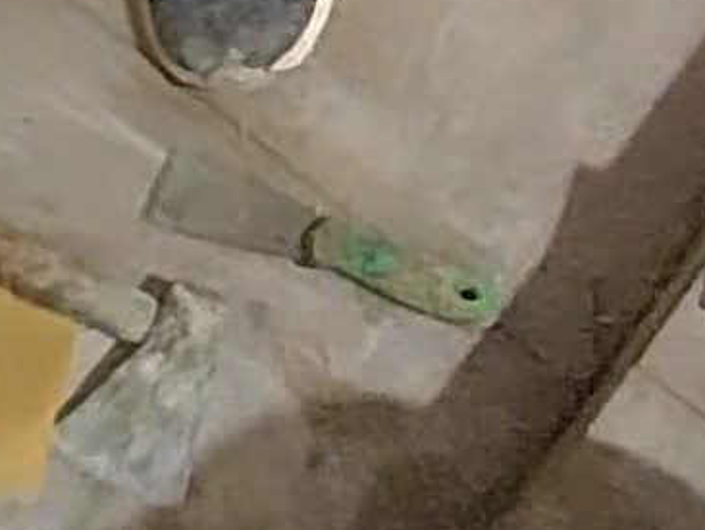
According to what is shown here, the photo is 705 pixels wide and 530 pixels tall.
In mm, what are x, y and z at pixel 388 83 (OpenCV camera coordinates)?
(20, -103, 767)

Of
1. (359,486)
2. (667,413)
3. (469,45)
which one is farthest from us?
(469,45)

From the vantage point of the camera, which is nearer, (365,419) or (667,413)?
(667,413)

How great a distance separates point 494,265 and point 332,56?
0.156 metres

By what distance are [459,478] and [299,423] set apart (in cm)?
9.0

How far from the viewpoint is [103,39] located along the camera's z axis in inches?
29.53

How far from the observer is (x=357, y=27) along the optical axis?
0.778 m

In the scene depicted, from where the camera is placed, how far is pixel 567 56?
0.763m

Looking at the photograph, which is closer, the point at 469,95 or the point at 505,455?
the point at 505,455

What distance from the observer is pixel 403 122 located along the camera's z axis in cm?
75.8

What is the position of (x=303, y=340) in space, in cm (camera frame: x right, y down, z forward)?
(-2.7, 4.0, 73.2)

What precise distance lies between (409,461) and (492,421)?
1.84 inches

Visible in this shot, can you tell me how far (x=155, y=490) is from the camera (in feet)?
2.227

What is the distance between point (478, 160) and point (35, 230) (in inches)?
9.51

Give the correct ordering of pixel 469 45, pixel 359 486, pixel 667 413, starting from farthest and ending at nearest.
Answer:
pixel 469 45
pixel 359 486
pixel 667 413

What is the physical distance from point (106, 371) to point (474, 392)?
0.188m

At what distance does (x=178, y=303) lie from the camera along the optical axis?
0.694m

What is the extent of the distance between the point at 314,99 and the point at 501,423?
8.24 inches

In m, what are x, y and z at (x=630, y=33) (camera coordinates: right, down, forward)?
(0.156, -0.130, 0.762)

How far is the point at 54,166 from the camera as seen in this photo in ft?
2.365

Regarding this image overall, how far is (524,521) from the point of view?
66.4cm

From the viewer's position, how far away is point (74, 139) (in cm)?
72.8

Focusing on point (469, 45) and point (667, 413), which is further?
point (469, 45)
